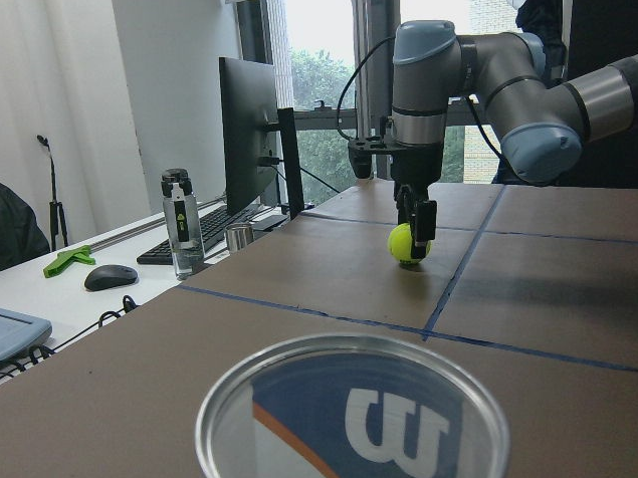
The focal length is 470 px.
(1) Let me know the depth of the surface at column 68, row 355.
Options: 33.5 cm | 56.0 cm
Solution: 56.0 cm
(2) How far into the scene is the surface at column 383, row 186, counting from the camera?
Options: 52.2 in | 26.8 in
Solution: 52.2 in
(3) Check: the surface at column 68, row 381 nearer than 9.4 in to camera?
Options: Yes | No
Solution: No
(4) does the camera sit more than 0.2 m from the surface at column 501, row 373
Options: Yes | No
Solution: Yes
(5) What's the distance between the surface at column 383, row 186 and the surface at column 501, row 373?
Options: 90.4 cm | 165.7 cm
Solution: 90.4 cm
